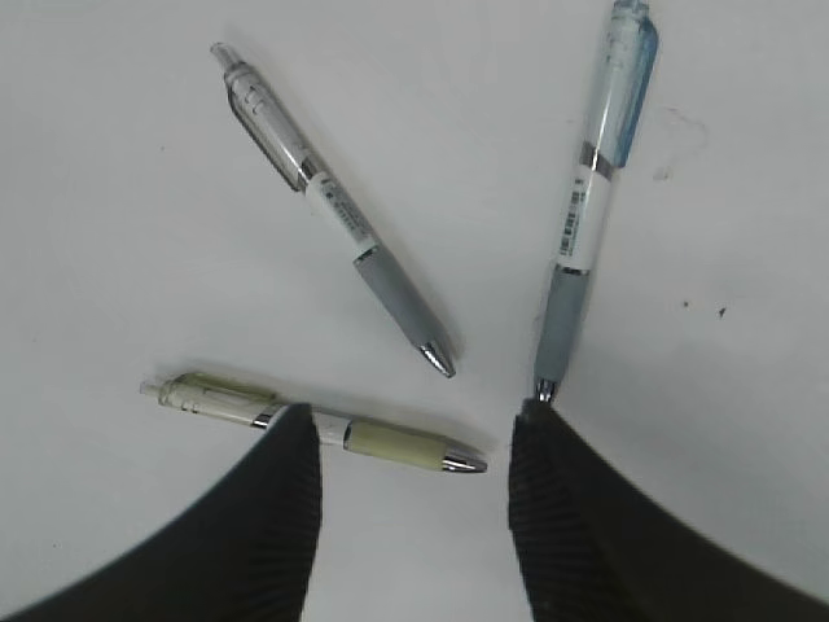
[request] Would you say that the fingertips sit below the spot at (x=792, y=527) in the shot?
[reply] No
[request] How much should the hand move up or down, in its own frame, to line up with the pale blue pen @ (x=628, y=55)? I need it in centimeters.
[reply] Up: 5.6 cm
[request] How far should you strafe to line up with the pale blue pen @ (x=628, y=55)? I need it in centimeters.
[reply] Right: 6.9 cm
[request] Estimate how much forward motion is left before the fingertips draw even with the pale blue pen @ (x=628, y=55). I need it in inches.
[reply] Approx. 4.2 in
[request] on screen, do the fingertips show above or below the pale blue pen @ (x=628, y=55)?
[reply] Below
